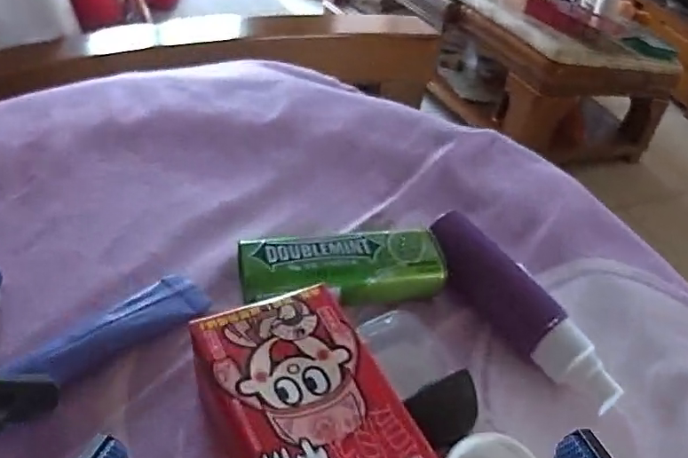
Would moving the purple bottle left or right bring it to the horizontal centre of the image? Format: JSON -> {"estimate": "left"}
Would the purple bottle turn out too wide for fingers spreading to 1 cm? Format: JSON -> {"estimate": true}
